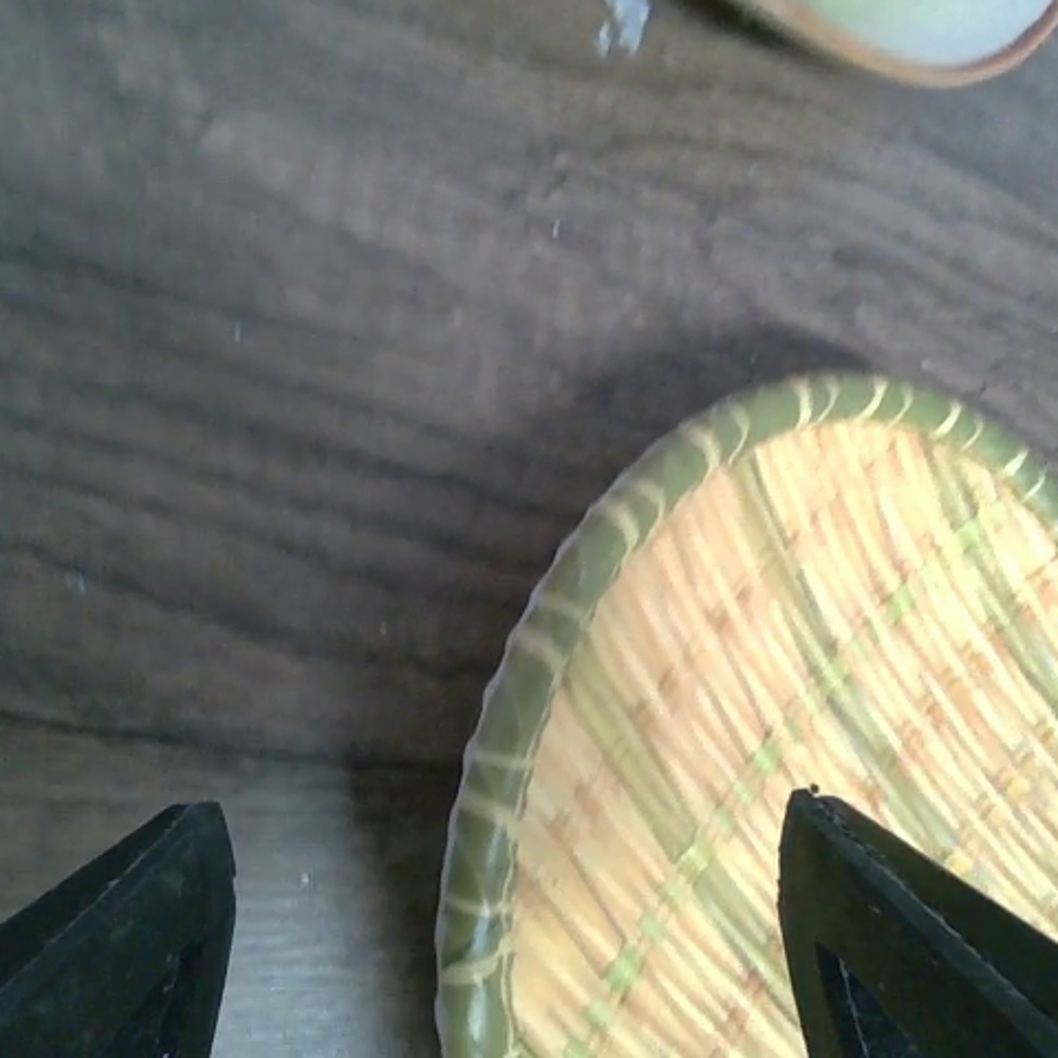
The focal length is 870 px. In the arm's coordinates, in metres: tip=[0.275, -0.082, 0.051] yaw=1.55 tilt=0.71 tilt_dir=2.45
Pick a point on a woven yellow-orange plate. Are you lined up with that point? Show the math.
Woven yellow-orange plate: pixel (840, 594)
Where the gripper would land, going straight down: (380, 791)
Gap right in the picture ≈ 0.088 m
Gap up in the picture ≈ 0.030 m
Picture right, in the arm's axes = (cos(yaw), sin(yaw)) = (cos(1.55), sin(1.55)) = (0.021, 1.000)
Picture up, in the arm's axes = (-sin(yaw), cos(yaw)) = (-1.000, 0.021)
Move = gap right × picture right + gap up × picture up = 0.088 × (0.021, 1.000) + 0.030 × (-1.000, 0.021) = (-0.028, 0.089) m
Target = tip + move = (0.275, -0.082) + (-0.028, 0.089) = (0.247, 0.007) m
Distance to move = √((-0.028)² + 0.089²) = 0.093 m
Lined up (within 0.02 m)? 0.093 ≥ 0.02, so no
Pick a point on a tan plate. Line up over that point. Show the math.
Tan plate: pixel (920, 42)
Where the gripper would land, going straight down: (380, 791)
Gap right in the picture ≈ 0.098 m
Gap up in the picture ≈ 0.134 m
Picture right, in the arm's axes = (cos(yaw), sin(yaw)) = (cos(1.55), sin(1.55)) = (0.021, 1.000)
Picture up, in the arm's axes = (-sin(yaw), cos(yaw)) = (-1.000, 0.021)
Move = gap right × picture right + gap up × picture up = 0.098 × (0.021, 1.000) + 0.134 × (-1.000, 0.021) = (-0.132, 0.101) m
Target = tip + move = (0.275, -0.082) + (-0.132, 0.101) = (0.143, 0.019) m
Distance to move = √((-0.132)² + 0.101²) = 0.166 m
Lined up before the move (within 0.02 m)? 0.166 ≥ 0.02, so no
